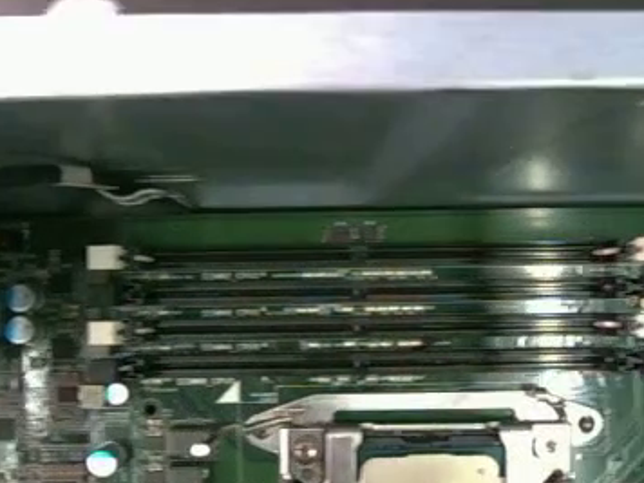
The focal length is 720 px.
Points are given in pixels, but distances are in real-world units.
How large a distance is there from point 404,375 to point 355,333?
1.8cm

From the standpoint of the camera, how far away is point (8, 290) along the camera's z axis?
19.5 centimetres

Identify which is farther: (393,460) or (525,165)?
(393,460)

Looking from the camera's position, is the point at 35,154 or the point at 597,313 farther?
the point at 597,313

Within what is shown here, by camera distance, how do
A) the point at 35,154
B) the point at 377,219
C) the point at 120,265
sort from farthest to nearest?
the point at 377,219 → the point at 120,265 → the point at 35,154

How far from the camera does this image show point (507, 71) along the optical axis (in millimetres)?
62

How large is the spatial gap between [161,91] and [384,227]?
15.2 centimetres

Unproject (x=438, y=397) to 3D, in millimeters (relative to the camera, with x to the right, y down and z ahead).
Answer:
(33, 45, 206)

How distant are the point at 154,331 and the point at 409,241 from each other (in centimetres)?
7.7

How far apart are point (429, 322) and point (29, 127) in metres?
0.12

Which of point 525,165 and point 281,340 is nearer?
point 525,165

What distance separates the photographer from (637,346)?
199mm

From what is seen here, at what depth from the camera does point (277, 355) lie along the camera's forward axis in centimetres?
20.5

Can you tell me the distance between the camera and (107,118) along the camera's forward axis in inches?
4.72

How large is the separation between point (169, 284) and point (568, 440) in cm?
12.2

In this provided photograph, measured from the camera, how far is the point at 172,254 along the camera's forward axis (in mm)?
204

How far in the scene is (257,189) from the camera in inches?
7.20

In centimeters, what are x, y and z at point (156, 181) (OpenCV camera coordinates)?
(-4.1, -1.5, 17.9)

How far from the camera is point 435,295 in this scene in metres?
0.21

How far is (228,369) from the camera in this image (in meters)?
0.20

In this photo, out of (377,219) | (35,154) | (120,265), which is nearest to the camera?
(35,154)

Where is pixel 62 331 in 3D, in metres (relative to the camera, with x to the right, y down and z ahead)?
(-0.075, 0.026, 0.202)

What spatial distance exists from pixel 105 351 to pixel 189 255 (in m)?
0.04
